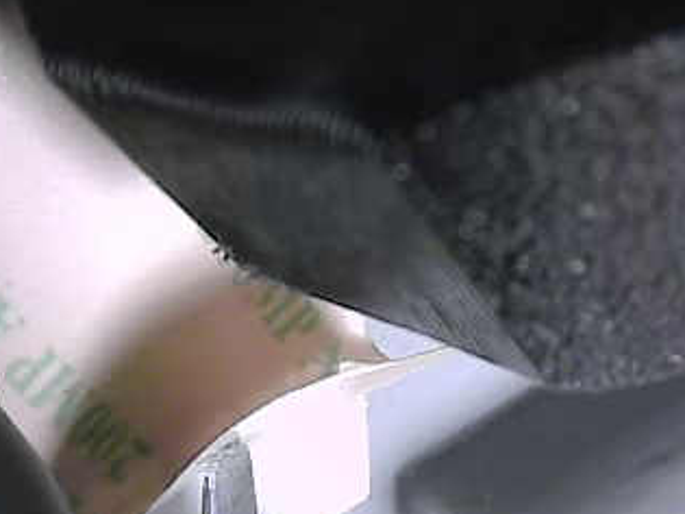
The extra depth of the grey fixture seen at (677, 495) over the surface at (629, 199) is 0.067 metres.
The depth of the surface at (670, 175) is 0.062 metres.
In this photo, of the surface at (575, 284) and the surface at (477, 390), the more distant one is the surface at (477, 390).
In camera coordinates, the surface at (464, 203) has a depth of 0.062 metres.
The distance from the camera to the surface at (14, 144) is 0.086 metres.
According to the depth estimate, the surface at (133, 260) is 0.097 metres from the camera.
